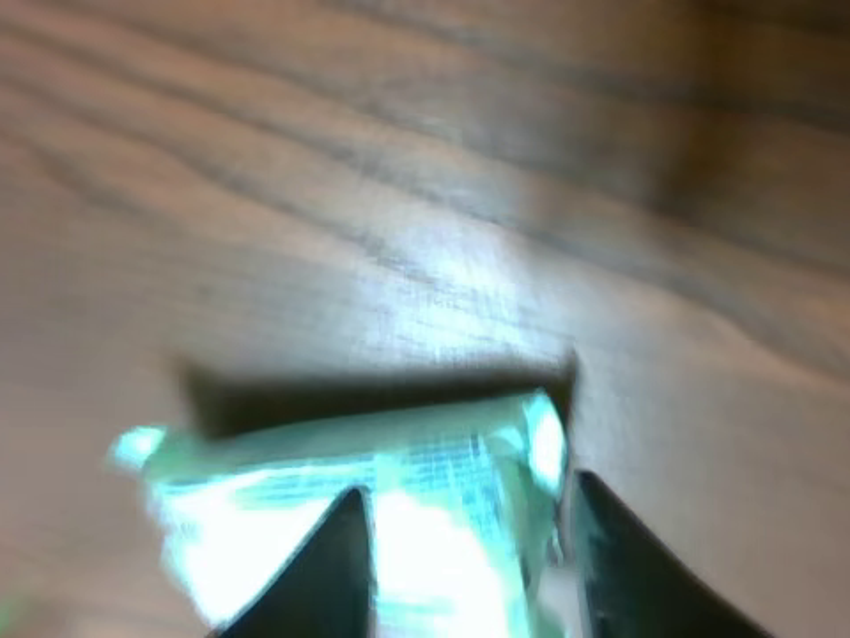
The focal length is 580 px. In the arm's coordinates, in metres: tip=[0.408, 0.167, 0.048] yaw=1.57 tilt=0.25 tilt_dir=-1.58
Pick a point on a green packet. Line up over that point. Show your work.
Green packet: at (455, 466)
Where the gripper would land: (513, 368)
Gap right in the picture ≈ -0.010 m
Gap up in the picture ≈ -0.019 m
Picture right, in the arm's axes = (cos(yaw), sin(yaw)) = (cos(1.57), sin(1.57)) = (0.001, 1.000)
Picture up, in the arm's axes = (-sin(yaw), cos(yaw)) = (-1.000, 0.001)
Move = gap right × picture right + gap up × picture up = -0.010 × (0.001, 1.000) + (-0.019) × (-1.000, 0.001) = (0.019, -0.010) m
Goal = tip + move = (0.408, 0.167) + (0.019, -0.010) = (0.427, 0.157) m
Distance to move = √(0.019² + (-0.010)²) = 0.021 m
Lined up to begin with (within 0.02 m)? 0.021 ≥ 0.02, so no
